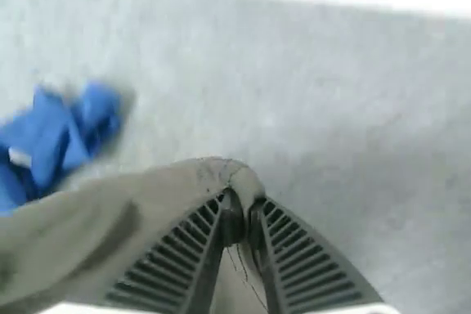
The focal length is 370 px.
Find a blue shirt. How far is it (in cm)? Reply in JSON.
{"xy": [53, 136], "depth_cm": 30.7}
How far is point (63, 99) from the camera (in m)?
0.38
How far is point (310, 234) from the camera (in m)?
0.10
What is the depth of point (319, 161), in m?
0.32
